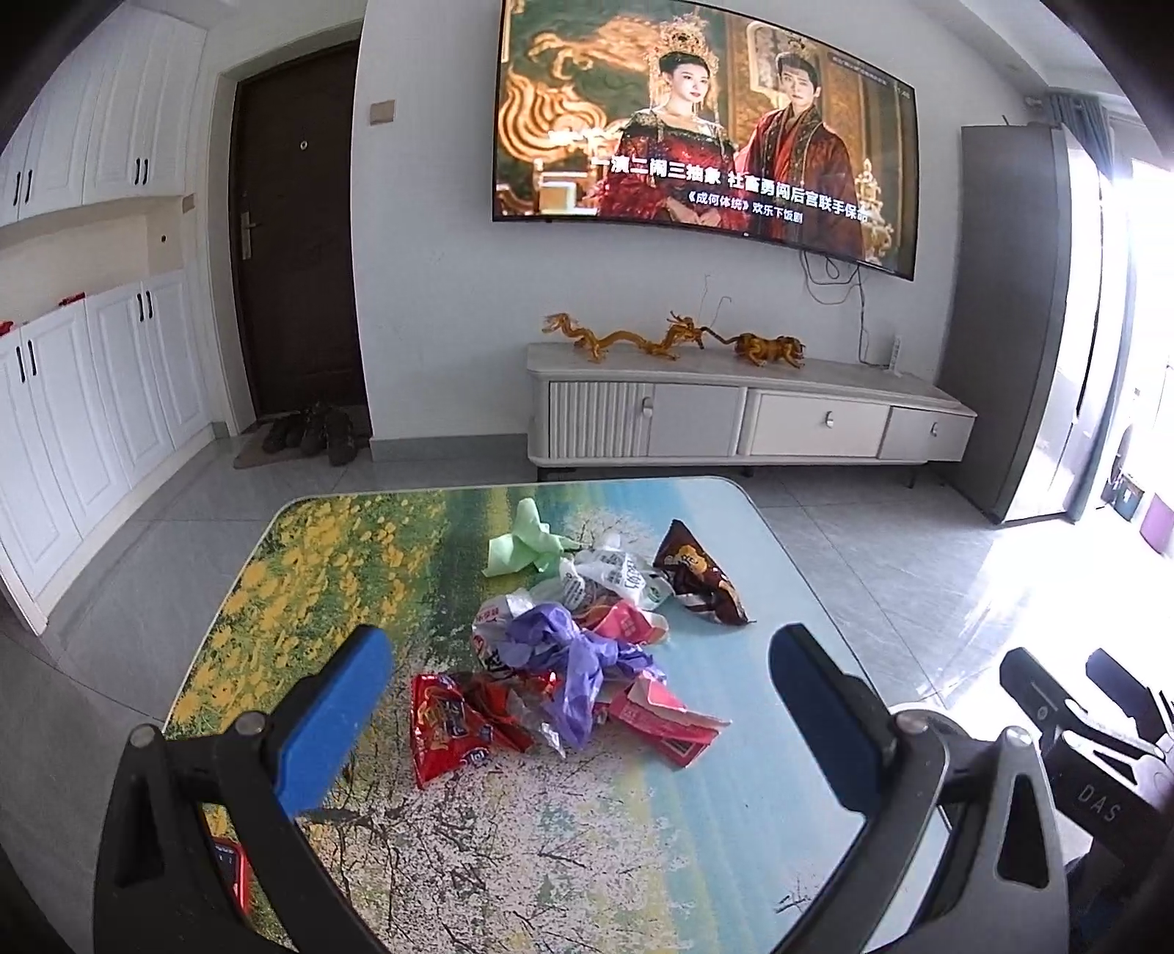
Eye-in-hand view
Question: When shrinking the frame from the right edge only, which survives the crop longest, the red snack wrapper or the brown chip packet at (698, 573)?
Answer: the red snack wrapper

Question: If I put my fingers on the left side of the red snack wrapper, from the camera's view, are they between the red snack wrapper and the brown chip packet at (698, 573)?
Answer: no

